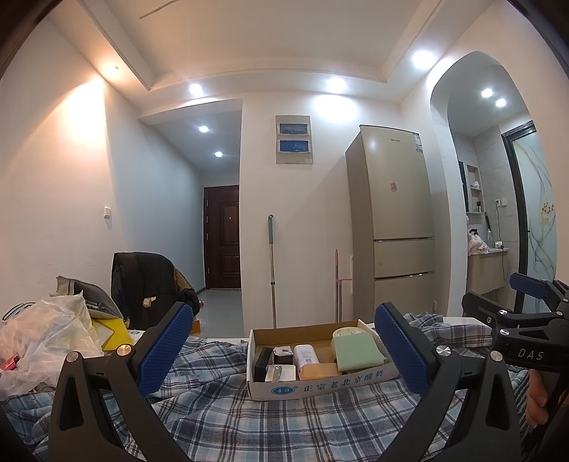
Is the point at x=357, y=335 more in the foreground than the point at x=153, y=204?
Yes.
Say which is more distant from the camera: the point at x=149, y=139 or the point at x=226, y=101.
The point at x=149, y=139.
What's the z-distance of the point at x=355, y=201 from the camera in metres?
1.66 meters.
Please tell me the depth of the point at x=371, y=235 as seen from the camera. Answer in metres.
1.38 meters.
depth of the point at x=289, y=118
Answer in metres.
1.84 meters.
